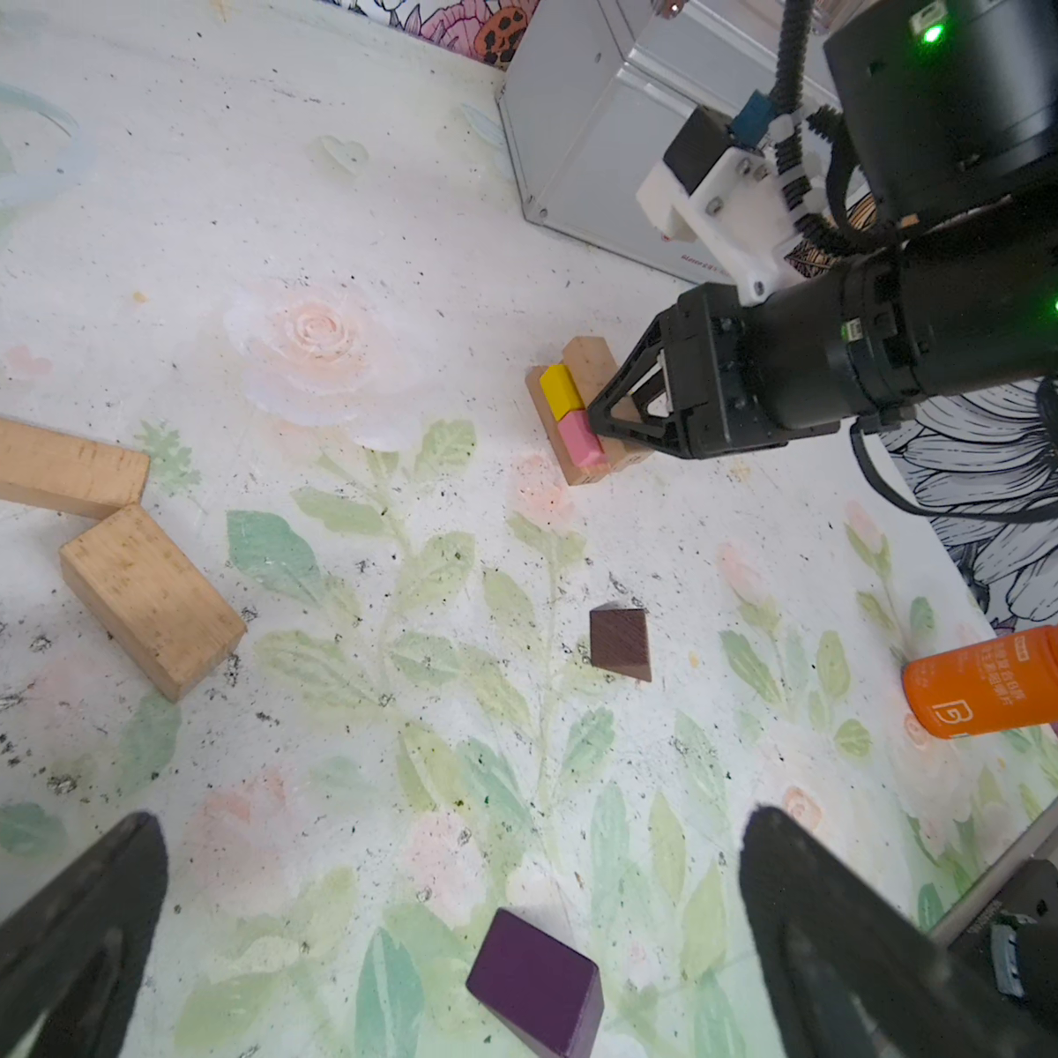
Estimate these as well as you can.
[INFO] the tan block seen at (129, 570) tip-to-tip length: 6.2 cm
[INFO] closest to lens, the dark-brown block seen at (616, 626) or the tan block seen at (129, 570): the tan block
